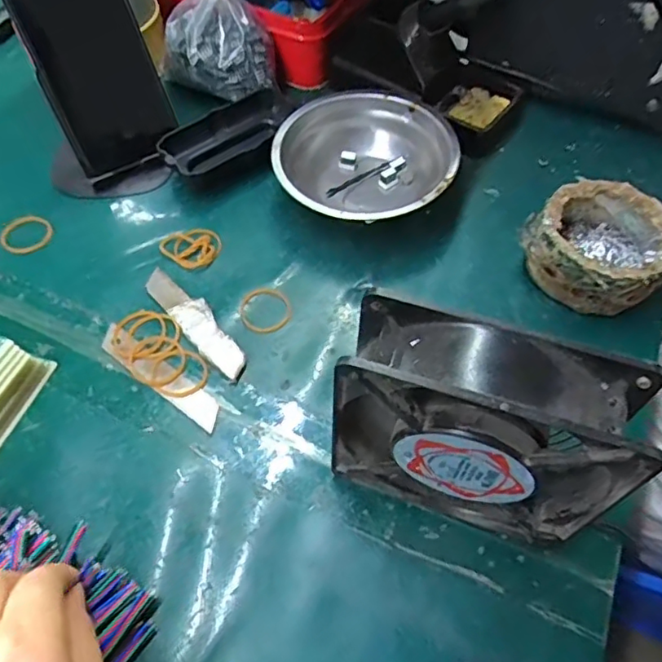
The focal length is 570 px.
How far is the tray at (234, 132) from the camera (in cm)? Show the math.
Edge pixels: (165, 162), (289, 102)
Actual size ≈ 10.8 cm
Size in the image = √((289 - 165)² + (162 - 102)²) = 138 px
Depth = focal length × actual size / size in the image = 570 × 10.8 / 138 = 44.6 cm
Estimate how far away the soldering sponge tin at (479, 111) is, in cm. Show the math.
Edge pixels: (437, 107), (513, 104)
Actual size ≈ 6.1 cm
Size in the image = √((513 - 437)² + (107 - 104)²) = 76 px
Depth = focal length × actual size / size in the image = 570 × 6.1 / 76 = 45.8 cm
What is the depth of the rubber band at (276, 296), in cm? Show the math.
Edge pixels: (239, 311), (292, 311)
Actual size ≈ 3.4 cm
Size in the image = 292 - 239 = 53 px
Depth = focal length × actual size / size in the image = 570 × 3.4 / 53 = 36.6 cm
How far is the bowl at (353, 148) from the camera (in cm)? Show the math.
Edge pixels: (270, 156), (461, 156)
Actual size ≈ 13.8 cm
Size in the image = 461 - 270 = 191 px
Depth = focal length × actual size / size in the image = 570 × 13.8 / 191 = 41.2 cm
